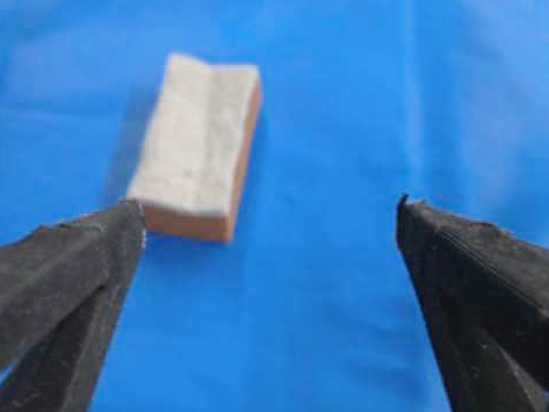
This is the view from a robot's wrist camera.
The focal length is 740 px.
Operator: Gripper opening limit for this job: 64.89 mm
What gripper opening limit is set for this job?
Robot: The gripper opening limit is 64.89 mm.
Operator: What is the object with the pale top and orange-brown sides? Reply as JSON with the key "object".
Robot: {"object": "rectangular block, possibly a sponge"}
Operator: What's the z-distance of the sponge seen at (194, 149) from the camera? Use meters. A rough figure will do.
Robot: 0.38 metres or so.
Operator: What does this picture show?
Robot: A small block with a pale top and orange-brown sides lies on a creased blue sheet, with two dark gripper fingers in the foreground.
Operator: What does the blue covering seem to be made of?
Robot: It seems to be a thin, flexible sheet, such as plastic or fabric.
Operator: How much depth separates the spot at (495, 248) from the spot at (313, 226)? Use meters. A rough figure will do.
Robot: The spot at (313, 226) is farther by 0.27 metres.
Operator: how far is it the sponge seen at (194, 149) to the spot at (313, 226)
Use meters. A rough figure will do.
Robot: I'd say 0.08 metres.
